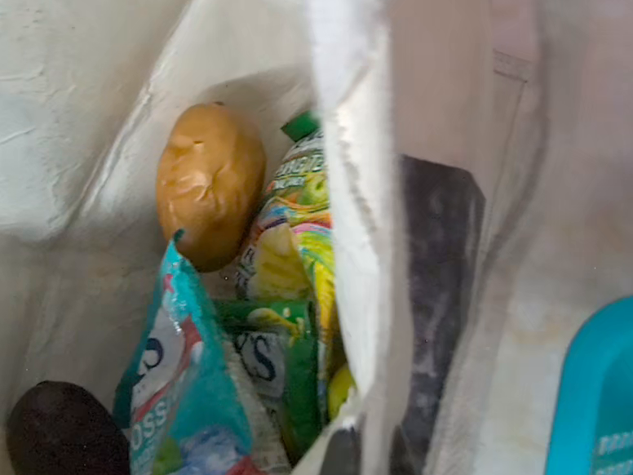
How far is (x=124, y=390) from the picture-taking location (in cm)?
30.1

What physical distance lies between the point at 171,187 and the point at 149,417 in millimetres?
101

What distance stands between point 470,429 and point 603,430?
0.119m

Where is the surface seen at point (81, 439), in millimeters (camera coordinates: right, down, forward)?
(-106, 83, 283)

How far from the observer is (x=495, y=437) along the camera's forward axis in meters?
0.305

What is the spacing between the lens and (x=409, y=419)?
20.1 cm

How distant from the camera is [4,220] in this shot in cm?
27.9

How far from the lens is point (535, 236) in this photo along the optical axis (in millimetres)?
306

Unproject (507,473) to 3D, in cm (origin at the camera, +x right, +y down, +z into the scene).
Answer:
(10.1, 11.2, 29.9)

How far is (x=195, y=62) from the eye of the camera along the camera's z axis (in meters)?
0.289

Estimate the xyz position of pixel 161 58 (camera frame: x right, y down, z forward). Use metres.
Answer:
(-0.079, -0.088, 0.279)

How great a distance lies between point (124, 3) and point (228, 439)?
0.576 ft

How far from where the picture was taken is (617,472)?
0.220 meters

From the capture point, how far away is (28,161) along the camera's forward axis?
0.868 ft

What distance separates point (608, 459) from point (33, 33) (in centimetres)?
27.0

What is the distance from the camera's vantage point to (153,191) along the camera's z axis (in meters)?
0.309

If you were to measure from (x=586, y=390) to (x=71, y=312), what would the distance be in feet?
0.827
